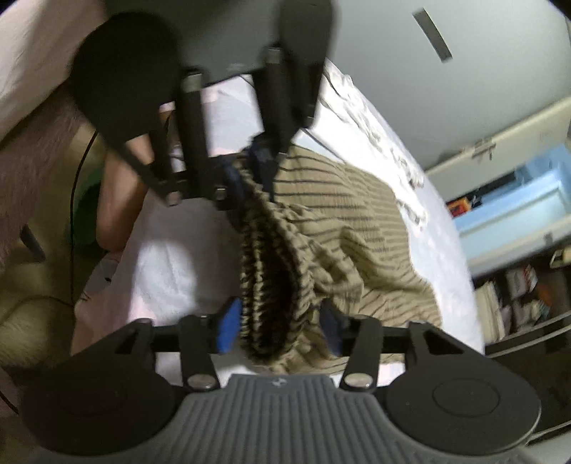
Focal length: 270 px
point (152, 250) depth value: 175 mm.
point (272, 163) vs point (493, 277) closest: Point (272, 163).
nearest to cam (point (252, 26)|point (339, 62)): Point (252, 26).
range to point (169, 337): 82 mm.
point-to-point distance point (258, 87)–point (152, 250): 130 mm.
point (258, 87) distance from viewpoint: 112 mm.
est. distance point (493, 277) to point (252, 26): 2884 mm.
